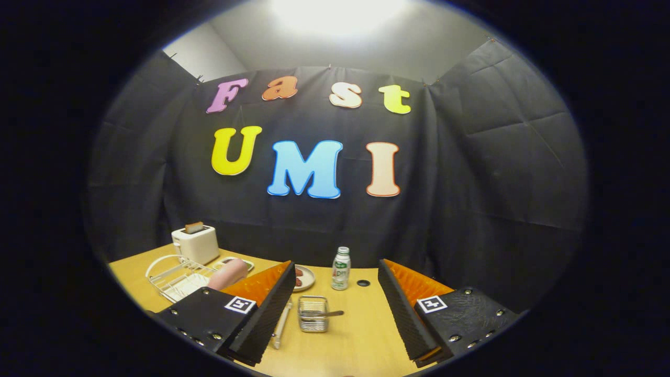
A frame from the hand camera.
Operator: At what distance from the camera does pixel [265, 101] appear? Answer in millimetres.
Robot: 812 millimetres
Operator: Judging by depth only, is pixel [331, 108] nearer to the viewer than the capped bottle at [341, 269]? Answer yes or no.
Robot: no
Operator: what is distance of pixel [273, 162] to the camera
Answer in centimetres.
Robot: 80.7 centimetres
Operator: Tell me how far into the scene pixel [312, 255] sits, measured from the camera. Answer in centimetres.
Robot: 80.0 centimetres
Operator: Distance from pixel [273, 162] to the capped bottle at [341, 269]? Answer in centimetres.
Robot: 65.0 centimetres
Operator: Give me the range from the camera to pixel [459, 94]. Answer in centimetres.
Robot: 58.5 centimetres
